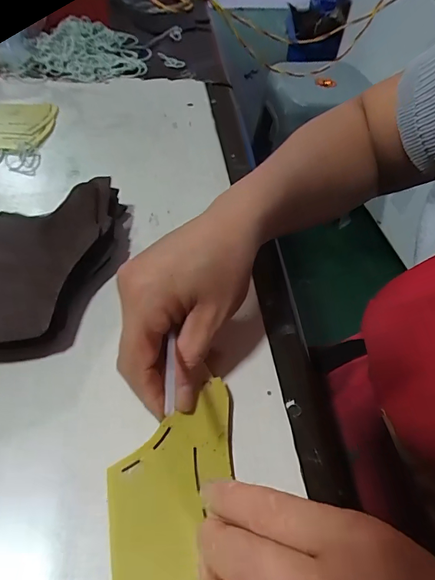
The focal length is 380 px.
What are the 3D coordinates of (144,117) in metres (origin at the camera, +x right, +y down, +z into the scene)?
(-0.086, -0.205, 0.450)

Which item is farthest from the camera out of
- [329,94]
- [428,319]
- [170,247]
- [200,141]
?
[329,94]

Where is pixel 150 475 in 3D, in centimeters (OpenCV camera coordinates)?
(-3.6, 10.1, 20.7)

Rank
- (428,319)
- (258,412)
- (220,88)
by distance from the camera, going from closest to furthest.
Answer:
(428,319)
(258,412)
(220,88)

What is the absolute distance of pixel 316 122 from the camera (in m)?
0.334

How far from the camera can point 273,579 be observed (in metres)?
0.141

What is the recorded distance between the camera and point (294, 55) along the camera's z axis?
124.8 cm

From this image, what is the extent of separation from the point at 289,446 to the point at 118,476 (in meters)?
0.100

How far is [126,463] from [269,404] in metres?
0.093

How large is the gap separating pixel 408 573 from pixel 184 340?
0.455ft

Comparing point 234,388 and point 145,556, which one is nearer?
point 145,556

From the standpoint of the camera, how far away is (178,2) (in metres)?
0.724

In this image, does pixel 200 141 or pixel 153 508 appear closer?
pixel 153 508

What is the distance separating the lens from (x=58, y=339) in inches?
10.08

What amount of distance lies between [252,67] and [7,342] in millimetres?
2364

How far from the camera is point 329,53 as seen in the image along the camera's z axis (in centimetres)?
130.3

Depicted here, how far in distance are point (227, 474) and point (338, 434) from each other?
15.0cm

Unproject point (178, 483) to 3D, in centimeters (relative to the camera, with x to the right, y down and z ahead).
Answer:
(-2.1, 10.5, 20.7)

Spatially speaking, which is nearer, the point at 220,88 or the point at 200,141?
the point at 200,141

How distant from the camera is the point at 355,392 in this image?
342 millimetres

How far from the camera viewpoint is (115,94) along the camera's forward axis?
0.478m

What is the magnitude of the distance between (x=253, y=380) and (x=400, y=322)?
9.8cm

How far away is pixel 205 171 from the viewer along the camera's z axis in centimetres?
38.6
